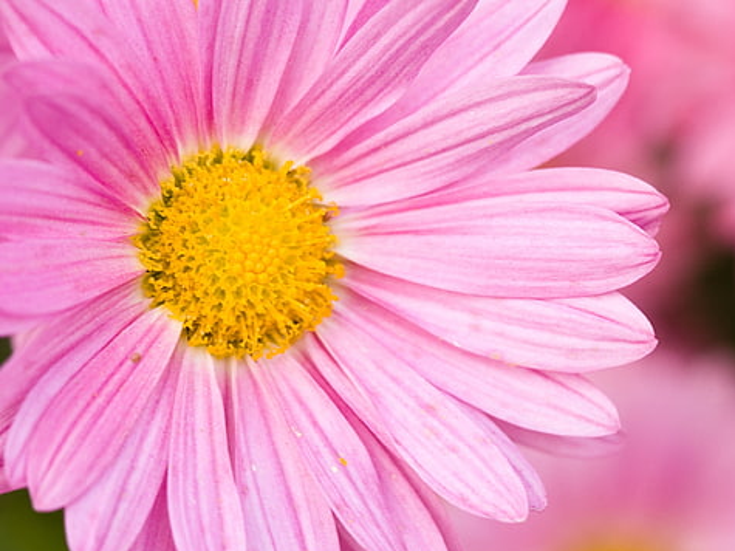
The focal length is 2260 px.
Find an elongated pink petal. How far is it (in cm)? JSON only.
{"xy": [536, 195], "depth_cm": 15.6}
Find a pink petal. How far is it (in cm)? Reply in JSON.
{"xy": [506, 248], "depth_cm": 15.7}
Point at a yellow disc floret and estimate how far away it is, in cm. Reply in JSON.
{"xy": [240, 253], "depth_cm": 16.4}
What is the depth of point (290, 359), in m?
0.162
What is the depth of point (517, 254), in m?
0.156
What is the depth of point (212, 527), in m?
0.147
